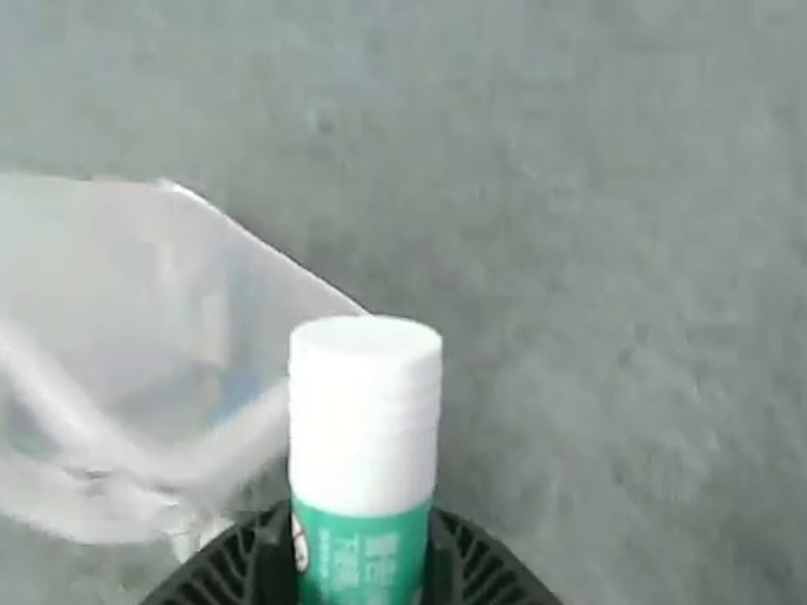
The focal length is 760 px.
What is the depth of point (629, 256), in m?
0.35
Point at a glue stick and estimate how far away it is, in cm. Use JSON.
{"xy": [363, 385], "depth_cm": 11.1}
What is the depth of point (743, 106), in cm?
37.1
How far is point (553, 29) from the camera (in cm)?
41.0
